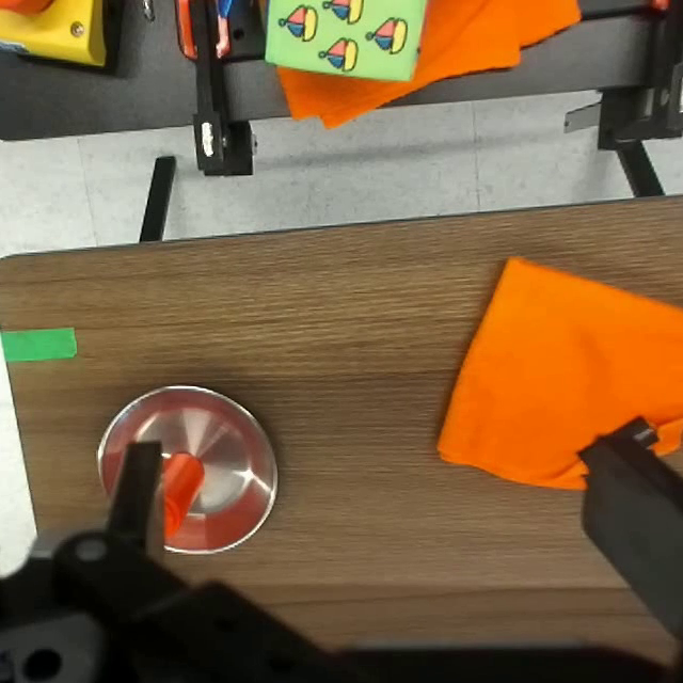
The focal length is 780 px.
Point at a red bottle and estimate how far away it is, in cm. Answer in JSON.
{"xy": [184, 481], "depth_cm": 58.5}
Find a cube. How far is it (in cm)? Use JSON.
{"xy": [346, 37], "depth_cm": 42.7}
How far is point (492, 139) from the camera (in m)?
1.16
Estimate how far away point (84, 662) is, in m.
0.11
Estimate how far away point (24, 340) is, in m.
0.62
